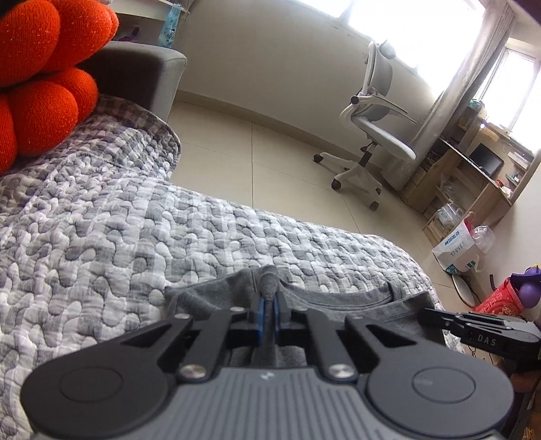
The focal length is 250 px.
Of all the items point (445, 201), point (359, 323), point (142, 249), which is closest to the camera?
point (359, 323)

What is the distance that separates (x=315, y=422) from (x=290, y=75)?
2073 mm

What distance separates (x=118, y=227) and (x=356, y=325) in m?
0.21

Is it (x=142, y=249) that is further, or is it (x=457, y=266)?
(x=457, y=266)

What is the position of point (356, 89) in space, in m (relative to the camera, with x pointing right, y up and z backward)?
(0.732, 1.215, -1.718)

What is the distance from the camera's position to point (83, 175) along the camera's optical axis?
0.25 m

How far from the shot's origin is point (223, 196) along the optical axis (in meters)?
1.04

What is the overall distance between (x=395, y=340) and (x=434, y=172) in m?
2.36

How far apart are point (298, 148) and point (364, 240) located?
1597mm

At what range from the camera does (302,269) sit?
0.912 feet

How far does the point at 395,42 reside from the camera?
1.41 metres

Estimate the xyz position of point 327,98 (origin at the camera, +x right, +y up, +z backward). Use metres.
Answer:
(0.488, 1.130, -1.782)

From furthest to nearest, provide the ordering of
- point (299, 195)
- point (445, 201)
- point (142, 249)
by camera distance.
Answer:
1. point (445, 201)
2. point (299, 195)
3. point (142, 249)

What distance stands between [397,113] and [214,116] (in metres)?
1.38

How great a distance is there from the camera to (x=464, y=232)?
1.33m

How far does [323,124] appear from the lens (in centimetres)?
193.3

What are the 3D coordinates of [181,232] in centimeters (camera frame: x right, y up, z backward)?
(-8.6, 0.6, -24.6)

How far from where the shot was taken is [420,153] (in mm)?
1830

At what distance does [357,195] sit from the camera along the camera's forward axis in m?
1.67

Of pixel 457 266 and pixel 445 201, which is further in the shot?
pixel 445 201

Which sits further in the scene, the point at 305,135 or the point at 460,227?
the point at 305,135

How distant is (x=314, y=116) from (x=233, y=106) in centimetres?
66.5

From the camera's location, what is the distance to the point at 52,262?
15.2 centimetres
